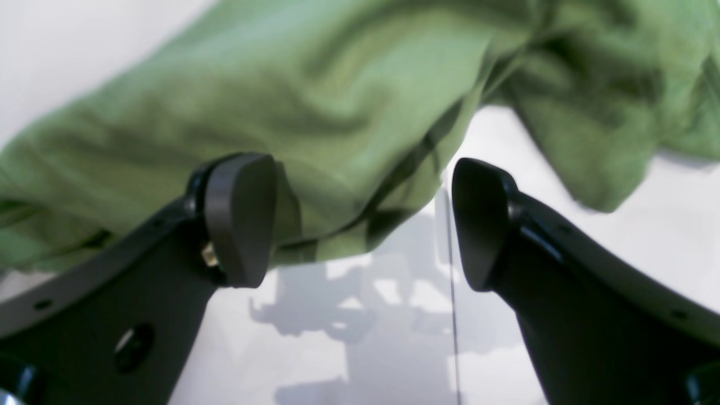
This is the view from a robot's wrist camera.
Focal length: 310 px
Prompt: Hey, which is nearer the camera, the surface at x=231, y=343 or the surface at x=148, y=288?
[1] the surface at x=231, y=343
[2] the surface at x=148, y=288
Response: 2

Prompt: What depth does the camera see the surface at x=467, y=350 at?
[1] 11 centimetres
[2] 32 centimetres
[3] 54 centimetres
[4] 19 centimetres
Response: 4

Prompt: How much distance separates the camera from the surface at x=181, y=255?
[1] 7 centimetres
[2] 37 centimetres
[3] 21 centimetres
[4] 12 centimetres
Response: 1

Prompt: Depth-wise, the surface at x=242, y=382 or the surface at x=691, y=201: which comes first?
[1] the surface at x=242, y=382
[2] the surface at x=691, y=201
Response: 2

Prompt: What depth would a depth sensor at the camera report for the surface at x=518, y=140?
[1] 37 centimetres
[2] 18 centimetres
Response: 2

Prompt: distance the surface at x=231, y=343 and the surface at x=148, y=288
[1] 17 centimetres
[2] 10 centimetres
Response: 1

